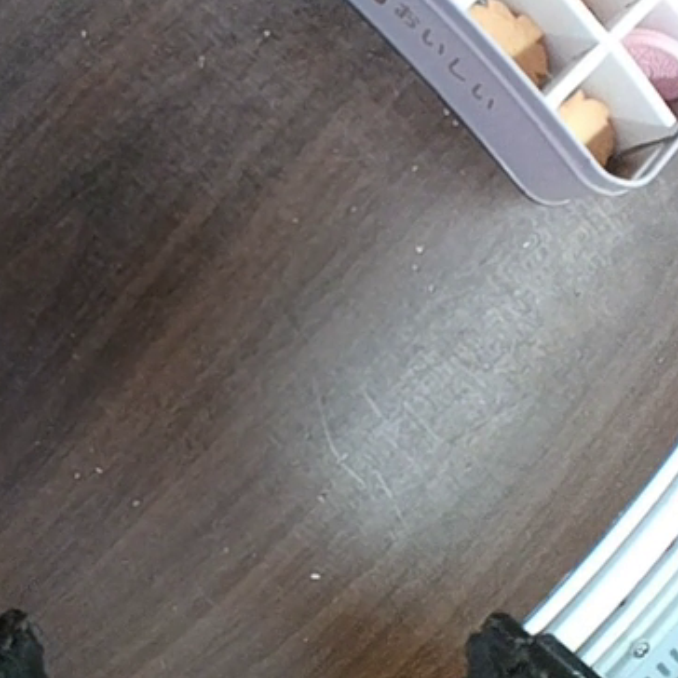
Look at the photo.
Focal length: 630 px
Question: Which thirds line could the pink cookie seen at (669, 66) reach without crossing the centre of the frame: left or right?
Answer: Right

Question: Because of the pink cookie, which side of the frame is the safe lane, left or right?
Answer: Left

